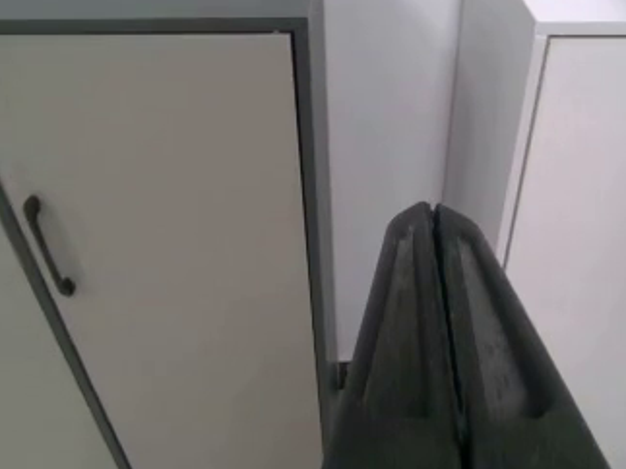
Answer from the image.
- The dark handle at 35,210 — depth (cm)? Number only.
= 59.5
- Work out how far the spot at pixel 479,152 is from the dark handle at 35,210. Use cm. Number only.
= 43.8
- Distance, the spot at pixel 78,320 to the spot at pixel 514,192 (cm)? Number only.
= 46.6
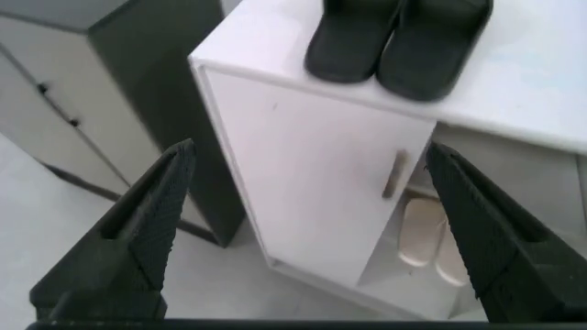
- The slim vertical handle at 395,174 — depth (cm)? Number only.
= 39.2
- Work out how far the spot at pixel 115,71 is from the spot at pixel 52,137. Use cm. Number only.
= 57.0
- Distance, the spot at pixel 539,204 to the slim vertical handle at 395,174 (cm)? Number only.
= 26.3
